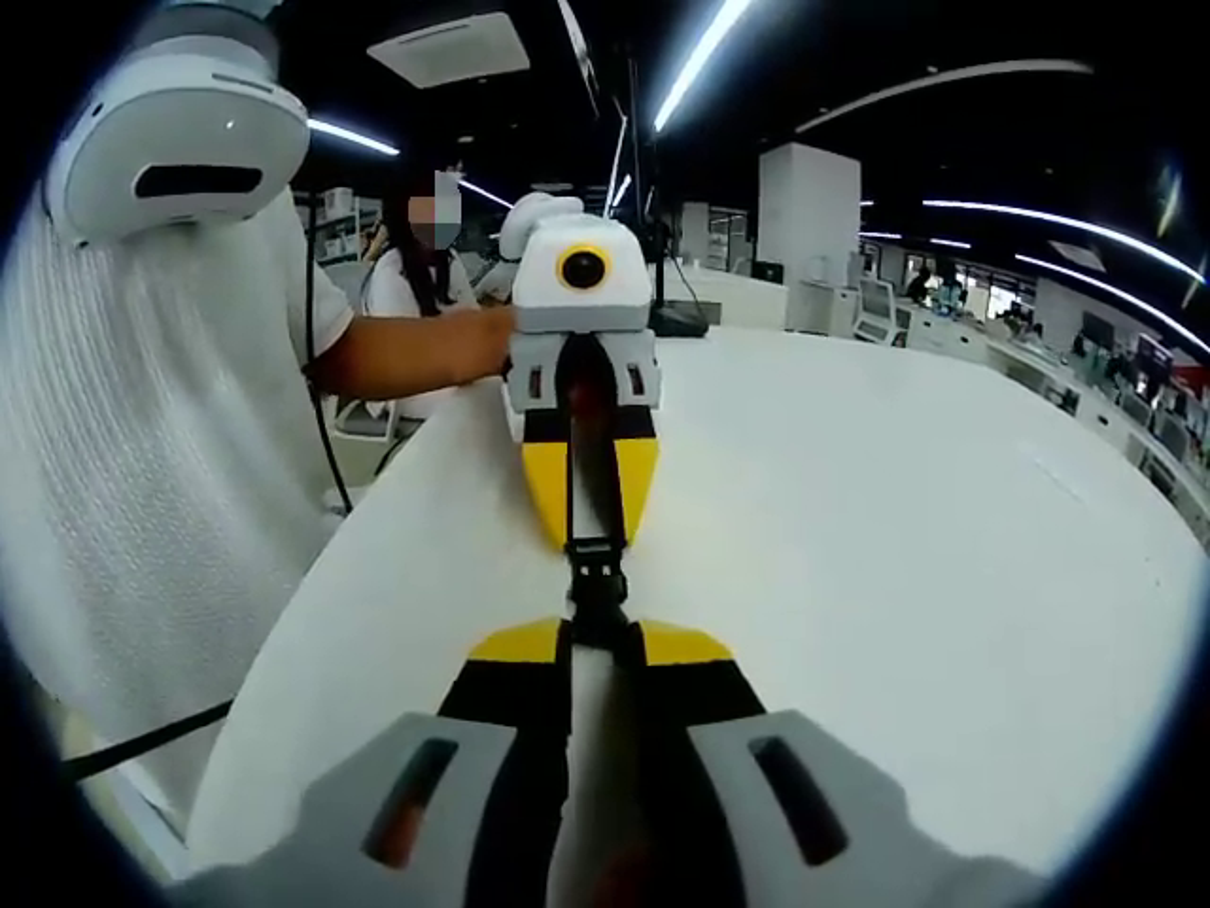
1. Along the camera's depth axis, is the black plastic buckle closer or farther than the forearm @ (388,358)?
closer
2. Toward the forearm, does the black plastic buckle need to move up or down in the image?
up
3. Would the forearm need to be nudged right or left to be horizontally centred in the image?
right
4. Given that the forearm won't move, must the black plastic buckle go left or right to reach it?
left
5. The black plastic buckle wider than 4cm? Answer yes or no.
no
